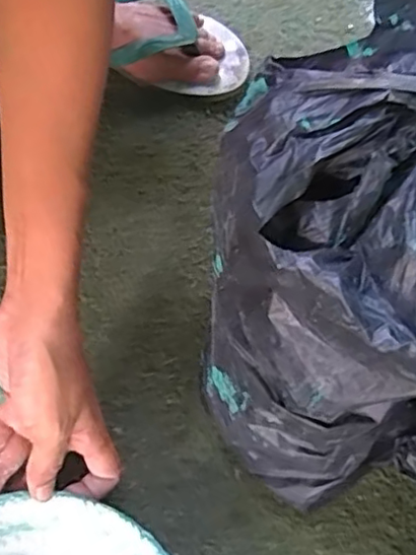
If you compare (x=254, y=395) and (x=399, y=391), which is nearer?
(x=399, y=391)

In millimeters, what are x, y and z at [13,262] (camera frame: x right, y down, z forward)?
(-112, -10, 363)

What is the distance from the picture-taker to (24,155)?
1.166ft

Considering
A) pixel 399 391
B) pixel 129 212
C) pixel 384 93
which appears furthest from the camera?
pixel 129 212

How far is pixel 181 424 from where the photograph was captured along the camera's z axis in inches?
18.95

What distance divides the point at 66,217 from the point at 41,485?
0.157 meters

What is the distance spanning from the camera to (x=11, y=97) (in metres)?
0.356

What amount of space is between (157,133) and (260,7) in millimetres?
196

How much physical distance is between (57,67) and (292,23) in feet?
1.217

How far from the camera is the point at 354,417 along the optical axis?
1.211ft

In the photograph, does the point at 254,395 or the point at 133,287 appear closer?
the point at 254,395

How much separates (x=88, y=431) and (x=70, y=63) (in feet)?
0.694

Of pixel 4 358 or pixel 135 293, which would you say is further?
pixel 135 293

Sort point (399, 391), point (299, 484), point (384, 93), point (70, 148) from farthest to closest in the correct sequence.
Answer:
point (299, 484)
point (70, 148)
point (399, 391)
point (384, 93)

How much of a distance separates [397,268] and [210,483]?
0.245 meters

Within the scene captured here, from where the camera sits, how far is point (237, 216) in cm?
31.0

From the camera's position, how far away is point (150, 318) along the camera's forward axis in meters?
0.506

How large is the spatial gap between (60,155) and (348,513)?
316 millimetres

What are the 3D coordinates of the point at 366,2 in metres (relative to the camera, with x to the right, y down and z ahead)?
(0.168, -0.292, 0.656)

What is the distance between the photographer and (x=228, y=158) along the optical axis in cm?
32.4

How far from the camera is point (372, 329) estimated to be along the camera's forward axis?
286 millimetres

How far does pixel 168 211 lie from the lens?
543 millimetres

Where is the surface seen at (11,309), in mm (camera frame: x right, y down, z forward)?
(-112, 17, 359)
